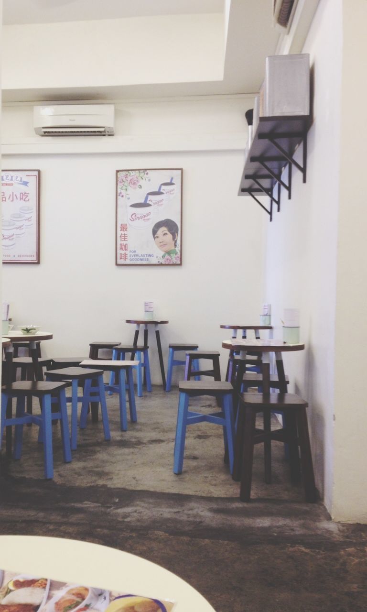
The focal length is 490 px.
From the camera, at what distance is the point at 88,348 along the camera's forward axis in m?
6.21

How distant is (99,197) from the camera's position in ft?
20.2

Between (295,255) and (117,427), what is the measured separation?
198cm

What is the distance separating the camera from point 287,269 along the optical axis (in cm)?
393

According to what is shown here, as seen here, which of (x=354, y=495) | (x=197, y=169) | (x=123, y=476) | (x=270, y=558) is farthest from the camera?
(x=197, y=169)

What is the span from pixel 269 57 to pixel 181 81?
285cm

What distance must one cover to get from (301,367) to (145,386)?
2943 mm

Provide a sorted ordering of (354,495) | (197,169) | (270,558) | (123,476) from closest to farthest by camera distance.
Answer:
(270,558) → (354,495) → (123,476) → (197,169)

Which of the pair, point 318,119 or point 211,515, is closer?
point 211,515

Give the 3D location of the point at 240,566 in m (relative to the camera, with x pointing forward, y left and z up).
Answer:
(1.82, -0.21, -0.98)

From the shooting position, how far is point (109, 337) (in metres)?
6.17

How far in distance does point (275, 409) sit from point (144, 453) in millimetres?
1104

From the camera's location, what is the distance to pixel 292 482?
274 centimetres

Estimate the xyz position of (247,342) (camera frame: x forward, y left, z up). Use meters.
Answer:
(2.87, -0.38, -0.21)

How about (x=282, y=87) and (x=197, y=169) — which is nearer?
(x=282, y=87)

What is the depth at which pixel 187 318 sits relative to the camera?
6.05 m

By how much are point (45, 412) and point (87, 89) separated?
4419 mm

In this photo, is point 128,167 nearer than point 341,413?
No

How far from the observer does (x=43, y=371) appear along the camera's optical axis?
6.08m

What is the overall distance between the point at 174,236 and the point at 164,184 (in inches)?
26.3

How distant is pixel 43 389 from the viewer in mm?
2859

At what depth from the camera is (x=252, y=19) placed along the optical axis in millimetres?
4137

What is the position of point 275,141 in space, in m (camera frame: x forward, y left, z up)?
(3.35, -0.63, 1.13)
